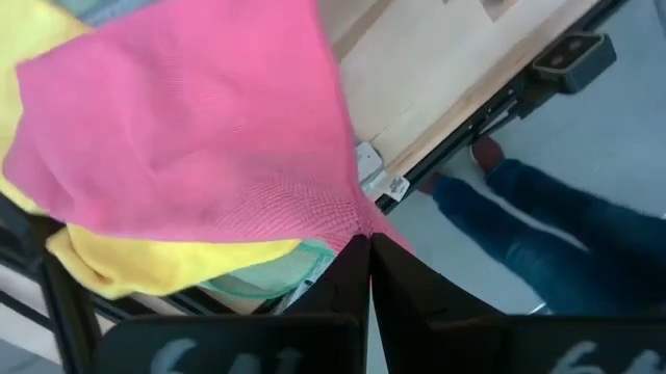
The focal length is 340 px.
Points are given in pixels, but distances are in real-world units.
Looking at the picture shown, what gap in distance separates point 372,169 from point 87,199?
0.751 feet

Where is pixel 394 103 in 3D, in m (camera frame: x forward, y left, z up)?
(0.321, -0.056, 0.083)

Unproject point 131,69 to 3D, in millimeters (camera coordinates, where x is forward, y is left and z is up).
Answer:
(241, 148, 88)

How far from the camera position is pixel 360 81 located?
1.011ft

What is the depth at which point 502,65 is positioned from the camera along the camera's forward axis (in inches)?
12.62

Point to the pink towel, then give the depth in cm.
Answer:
[187,135], 25.5 cm

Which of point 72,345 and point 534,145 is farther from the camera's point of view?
point 534,145

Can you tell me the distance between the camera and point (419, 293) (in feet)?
0.217

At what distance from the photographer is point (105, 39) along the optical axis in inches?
9.31

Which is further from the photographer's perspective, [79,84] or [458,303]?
[79,84]

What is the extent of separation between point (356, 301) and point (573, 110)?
136.0 cm

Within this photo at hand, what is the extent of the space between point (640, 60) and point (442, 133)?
1187 millimetres

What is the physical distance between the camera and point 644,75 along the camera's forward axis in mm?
1093

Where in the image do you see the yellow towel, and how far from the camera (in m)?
(156, 264), 0.297 m

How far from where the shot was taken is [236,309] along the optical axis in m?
0.382

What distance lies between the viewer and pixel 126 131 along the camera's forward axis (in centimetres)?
25.0

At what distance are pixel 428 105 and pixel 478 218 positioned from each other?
70.9cm

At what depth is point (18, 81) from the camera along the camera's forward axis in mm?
242

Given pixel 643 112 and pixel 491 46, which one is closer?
pixel 491 46
